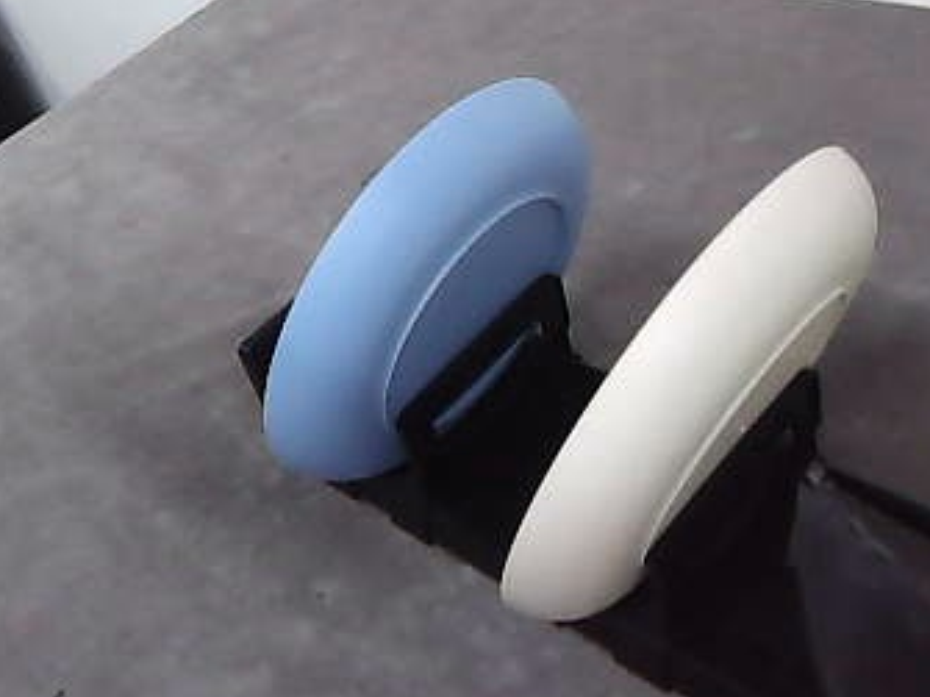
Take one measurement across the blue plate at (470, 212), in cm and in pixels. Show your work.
True size: about 18.7 cm
Edges: (276, 452), (567, 105)
Apparent size = sqrt((567 - 276)^2 + (452 - 105)^2) = 453 px
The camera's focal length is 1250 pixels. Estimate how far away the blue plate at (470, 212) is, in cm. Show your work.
Depth = focal length * true size / apparent size = 1250 * 18.7 / 453 = 51.6 cm
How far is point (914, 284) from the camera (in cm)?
60.5
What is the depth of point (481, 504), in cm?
55.3
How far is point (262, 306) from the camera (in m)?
0.742
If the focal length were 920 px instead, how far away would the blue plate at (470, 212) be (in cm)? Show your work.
Depth = focal length * true size / apparent size = 920 * 18.7 / 453 = 38.0 cm
